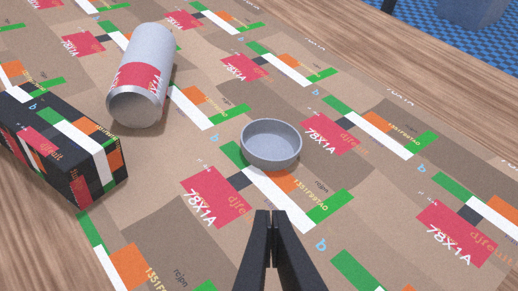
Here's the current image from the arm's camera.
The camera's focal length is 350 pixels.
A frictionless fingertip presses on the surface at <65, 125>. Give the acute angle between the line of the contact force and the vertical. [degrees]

0

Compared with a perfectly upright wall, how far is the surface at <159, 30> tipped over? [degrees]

68

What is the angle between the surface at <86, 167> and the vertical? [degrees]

0

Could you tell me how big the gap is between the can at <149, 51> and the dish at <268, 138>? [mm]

79

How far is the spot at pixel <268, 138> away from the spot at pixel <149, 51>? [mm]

153

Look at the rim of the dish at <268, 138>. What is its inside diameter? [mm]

56

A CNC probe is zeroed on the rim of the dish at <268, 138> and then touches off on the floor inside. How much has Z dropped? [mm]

17

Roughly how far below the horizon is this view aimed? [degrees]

44

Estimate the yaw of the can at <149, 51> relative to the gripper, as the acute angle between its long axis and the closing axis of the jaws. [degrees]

87

